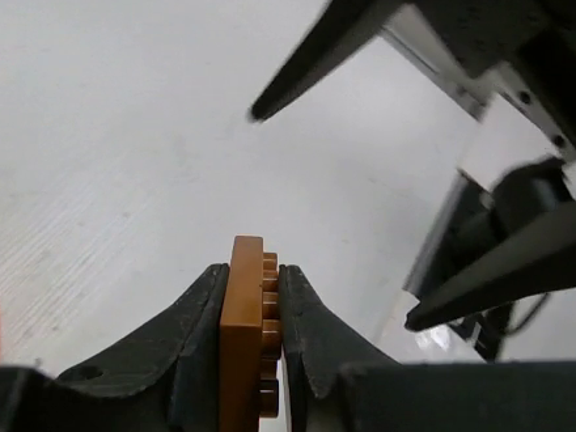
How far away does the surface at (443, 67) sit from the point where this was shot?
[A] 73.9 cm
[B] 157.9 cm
A
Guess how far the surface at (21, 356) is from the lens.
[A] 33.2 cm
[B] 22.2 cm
A
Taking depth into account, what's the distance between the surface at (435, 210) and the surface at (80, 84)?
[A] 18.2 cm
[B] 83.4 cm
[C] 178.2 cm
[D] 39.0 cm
D
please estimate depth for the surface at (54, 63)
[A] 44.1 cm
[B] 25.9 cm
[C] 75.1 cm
A
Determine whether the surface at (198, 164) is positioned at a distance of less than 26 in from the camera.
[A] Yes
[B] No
A
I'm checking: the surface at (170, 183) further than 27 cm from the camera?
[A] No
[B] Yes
B
